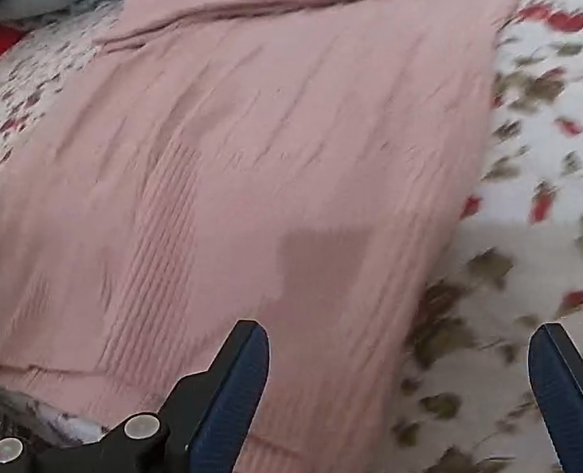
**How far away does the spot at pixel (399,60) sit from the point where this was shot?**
About 21.2cm.

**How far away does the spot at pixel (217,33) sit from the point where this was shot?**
About 31.6cm.

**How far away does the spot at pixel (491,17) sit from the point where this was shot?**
About 21.4cm.

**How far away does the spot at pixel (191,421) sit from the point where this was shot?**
About 8.3cm.

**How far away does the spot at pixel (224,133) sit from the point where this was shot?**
About 21.6cm.

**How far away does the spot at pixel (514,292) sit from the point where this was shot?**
About 13.7cm.

